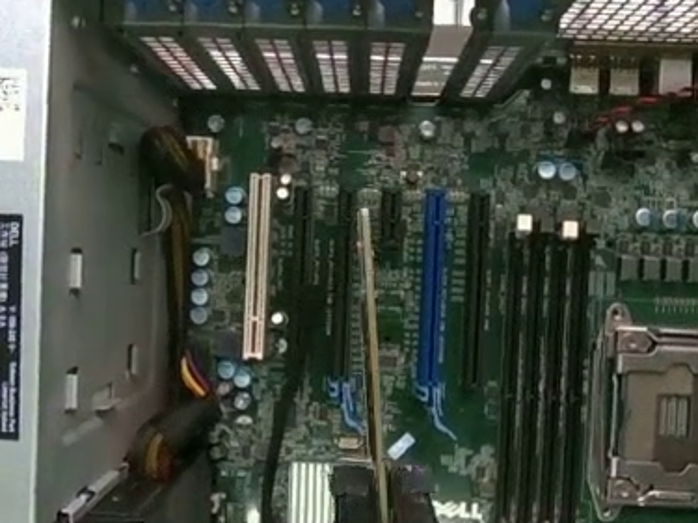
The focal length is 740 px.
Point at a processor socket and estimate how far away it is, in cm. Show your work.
Location: (674, 421)
Endpoints: (669, 506), (678, 328)
Size in pixels = √((678 - 669)² + (506 - 328)²) = 178 px
Physical size ≈ 8.4 cm
Depth = focal length · physical size / size in pixels = 740 · 8.4 / 178 = 34.9 cm
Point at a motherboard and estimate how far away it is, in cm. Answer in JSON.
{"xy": [620, 270], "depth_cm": 34.1}
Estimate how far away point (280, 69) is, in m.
0.30
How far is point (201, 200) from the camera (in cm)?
35.2
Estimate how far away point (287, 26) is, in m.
0.24
